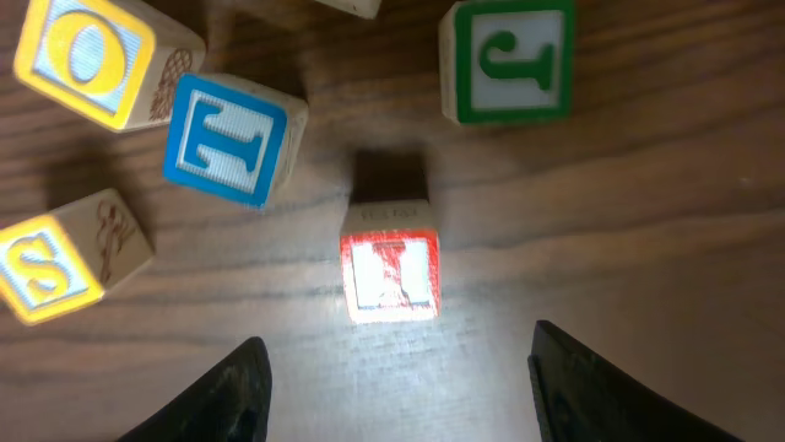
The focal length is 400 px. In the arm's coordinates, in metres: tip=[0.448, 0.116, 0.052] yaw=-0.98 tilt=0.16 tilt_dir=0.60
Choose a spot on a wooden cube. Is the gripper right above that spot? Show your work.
Wooden cube: at (388, 232)
Spot straight below the gripper: (388, 304)
Gap right in the image ≈ 0.000 m
Gap up in the image ≈ 0.023 m
Image right, in the arm's axes = (cos(yaw), sin(yaw)) = (cos(-0.98), sin(-0.98)) = (0.557, -0.830)
Image up, in the arm's axes = (-sin(yaw), cos(yaw)) = (0.830, 0.557)
Move = gap right × image right + gap up × image up = 0.000 × (0.557, -0.830) + 0.023 × (0.830, 0.557) = (0.019, 0.013) m
Goal = tip + move = (0.448, 0.116) + (0.019, 0.013) = (0.467, 0.129) m
Length of the move = √(0.019² + 0.013²) = 0.023 m
Lined up (within 0.02 m)? 0.023 ≥ 0.02, so no
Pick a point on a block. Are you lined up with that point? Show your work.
Block: at (77, 249)
Spot straight below the gripper: (388, 304)
Gap right in the image ≈ -0.094 m
Gap up in the image ≈ 0.017 m
Image right, in the arm's axes = (cos(yaw), sin(yaw)) = (cos(-0.98), sin(-0.98)) = (0.557, -0.830)
Image up, in the arm's axes = (-sin(yaw), cos(yaw)) = (0.830, 0.557)
Move = gap right × image right + gap up × image up = -0.094 × (0.557, -0.830) + 0.017 × (0.830, 0.557) = (-0.038, 0.087) m
Goal = tip + move = (0.448, 0.116) + (-0.038, 0.087) = (0.410, 0.203) m
Length of the move = √((-0.038)² + 0.087²) = 0.095 m
Lined up (within 0.02 m)? 0.095 ≥ 0.02, so no
